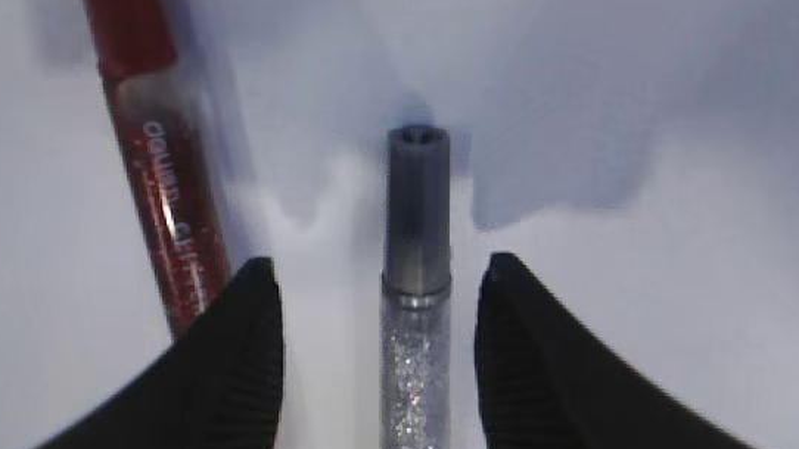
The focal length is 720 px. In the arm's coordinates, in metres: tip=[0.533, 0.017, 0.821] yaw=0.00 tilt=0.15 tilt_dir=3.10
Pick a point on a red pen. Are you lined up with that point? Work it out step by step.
Red pen: at (145, 86)
Spot straight below the gripper: (385, 227)
Offset right in the image ≈ -0.044 m
Offset up in the image ≈ 0.025 m
Image right, in the arm's axes = (cos(yaw), sin(yaw)) = (cos(0.00), sin(0.00)) = (1.000, 0.000)
Image up, in the arm's axes = (-sin(yaw), cos(yaw)) = (0.000, 1.000)
Move = offset right × image right + offset up × image up = -0.044 × (1.000, 0.000) + 0.025 × (0.000, 1.000) = (-0.044, 0.025) m
New position = tip + move = (0.533, 0.017) + (-0.044, 0.025) = (0.489, 0.042) m
Length of the move = √((-0.044)² + 0.025²) = 0.051 m
Lined up (within 0.02 m)? 0.051 ≥ 0.02, so no
